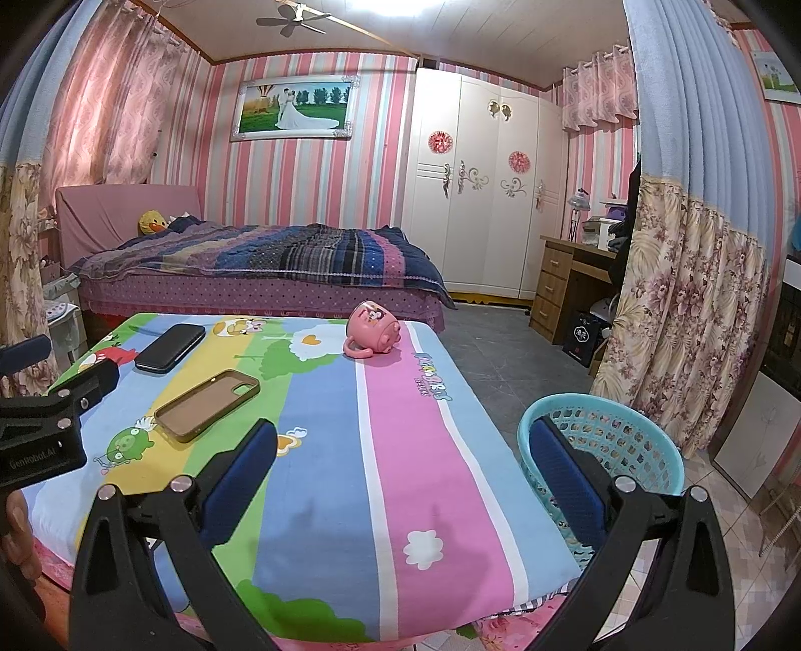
Query: If you faced the camera, which of your ears, left or right, would be nearer to the teal plastic basket at pixel (627, 443)? Answer in JSON.
Result: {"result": "left"}
Query: Holding which one near the lens would let the robot see less of the scene, the pink mug at pixel (374, 328) or the white wardrobe at pixel (488, 150)? Answer in JSON.
Result: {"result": "the white wardrobe"}
Query: If both were equally far from the lens, would the pink mug at pixel (374, 328) block more of the view behind it than the white wardrobe at pixel (488, 150)? Answer in JSON.
Result: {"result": "no"}
Query: Assuming identical actual sizes, which would cover more pixels: the pink mug at pixel (374, 328) or the white wardrobe at pixel (488, 150)? Answer in JSON.
Result: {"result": "the pink mug"}
